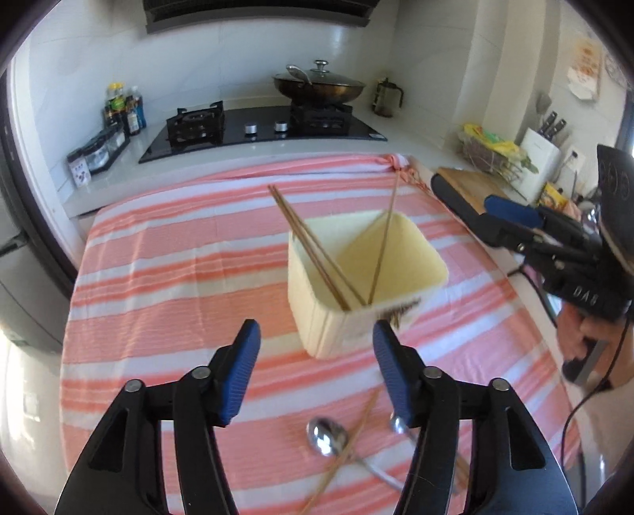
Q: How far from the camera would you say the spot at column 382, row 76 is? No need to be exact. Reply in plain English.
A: Relative to the camera, the spot at column 382, row 76 sits at a depth of 91 cm.
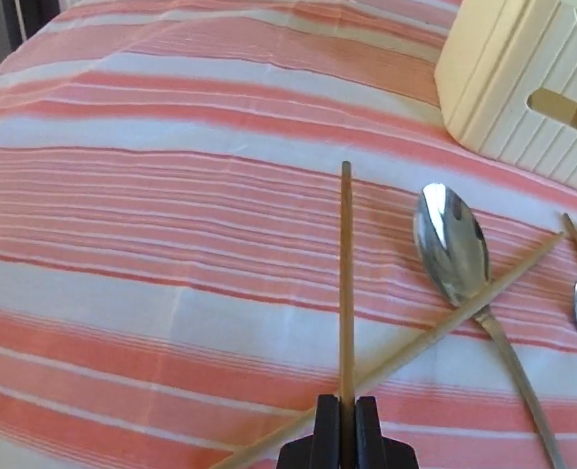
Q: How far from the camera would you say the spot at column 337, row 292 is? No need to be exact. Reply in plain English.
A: Relative to the camera, the spot at column 337, row 292 sits at a depth of 17 cm.
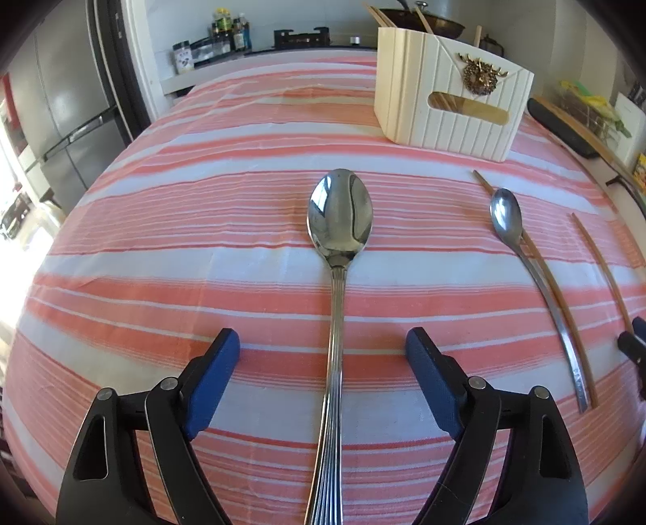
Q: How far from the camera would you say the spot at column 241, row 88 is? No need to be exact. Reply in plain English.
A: Relative to the camera, the spot at column 241, row 88 sits at a depth of 39 cm.
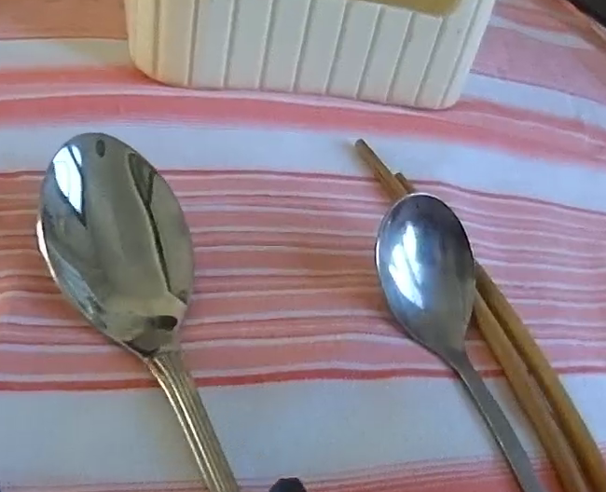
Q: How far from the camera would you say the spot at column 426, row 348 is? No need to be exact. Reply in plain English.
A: Relative to the camera, the spot at column 426, row 348 sits at a depth of 16 cm.
